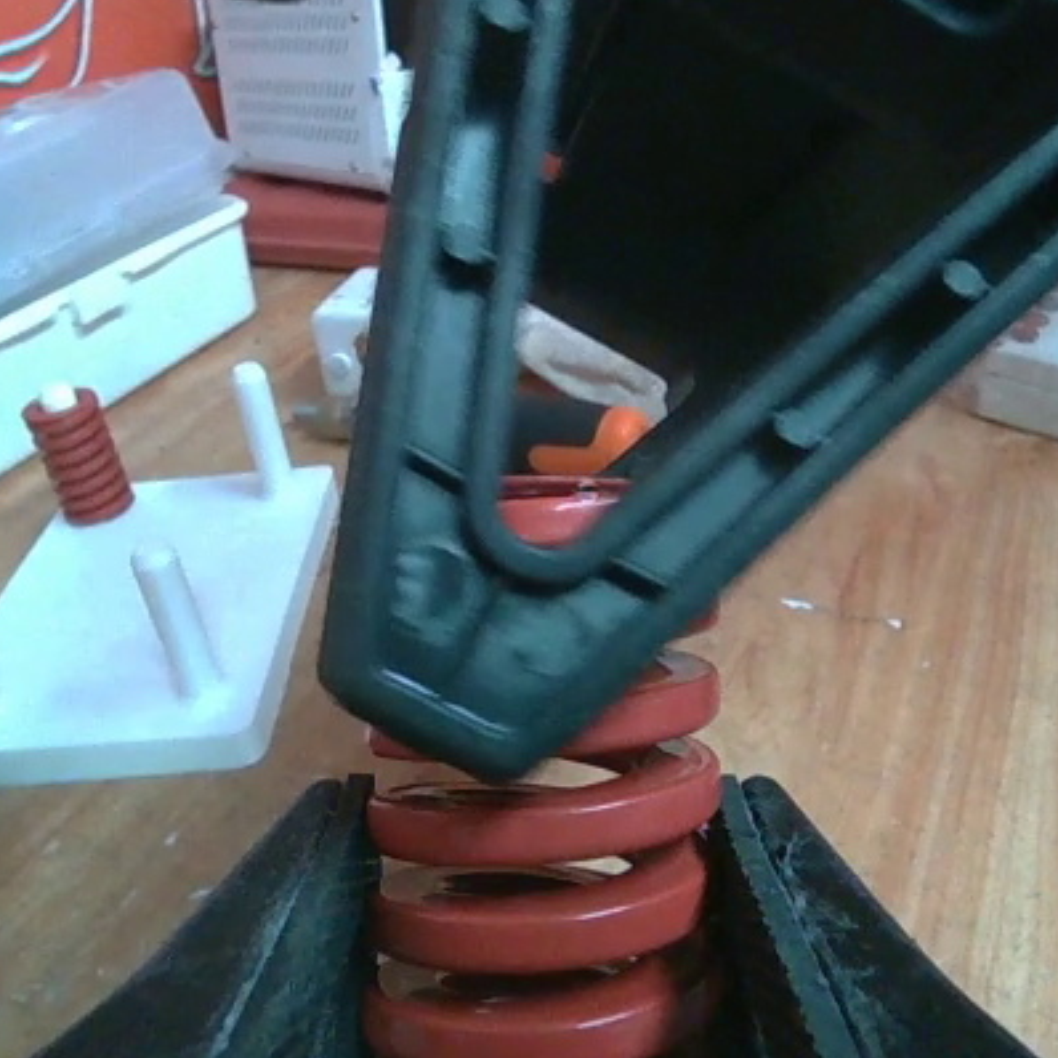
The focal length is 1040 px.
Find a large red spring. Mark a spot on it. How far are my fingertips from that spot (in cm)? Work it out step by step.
Where the fingertips would meet: pixel (544, 826), depth ≈ 9.5 cm
Large red spring: pixel (538, 934), depth ≈ 7.1 cm
Ahead = object depth - fingertip depth = 7.1 - 9.5 = -2.4 cm
Right of the fingertips ≈ -0.1 cm
Down from the fingertips ≈ -0.1 cm
Total distance = √(ahead² + right² + down²) = √((-2.4)² + (-0.1)² + (-0.1)²) = 2.4 cm
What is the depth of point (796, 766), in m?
0.308
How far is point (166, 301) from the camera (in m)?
0.579
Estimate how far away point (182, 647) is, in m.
0.324
